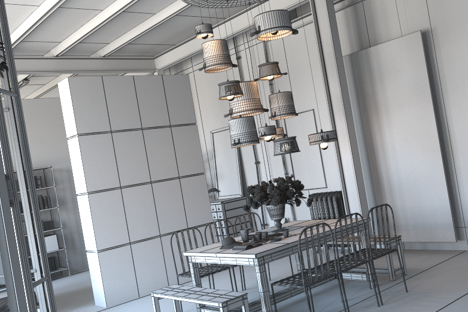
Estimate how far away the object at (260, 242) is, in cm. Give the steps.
Edges: (248, 242), (271, 242)
Physical span ~ 23.8 cm
Span in pixels = 271 - 248 = 23 px
Focal length ~ 530 px
Distance = focal length * physical span / span in pixels = 530 * 23.8 / 23 = 548.4 cm
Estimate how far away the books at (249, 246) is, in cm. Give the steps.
Edges: (232, 249), (261, 243)
Physical span ~ 30.1 cm
Span in pixels = sqrt((261 - 232)**2 + (249 - 243)**2) = 30 px
Distance = focal length * physical span / span in pixels = 530 * 30.1 / 30 = 531.8 cm
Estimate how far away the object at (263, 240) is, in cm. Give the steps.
Edges: (254, 240), (270, 242)
Physical span ~ 16.6 cm
Span in pixels = sqrt((270 - 254)**2 + (242 - 240)**2) = 16 px
Distance = focal length * physical span / span in pixels = 530 * 16.6 / 16 = 549.9 cm
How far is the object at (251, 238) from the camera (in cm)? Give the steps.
Edges: (241, 237), (261, 238)
Physical span ~ 23.3 cm
Span in pixels = sqrt((261 - 241)**2 + (238 - 237)**2) = 20 px
Distance = focal length * physical span / span in pixels = 530 * 23.3 / 20 = 617.5 cm
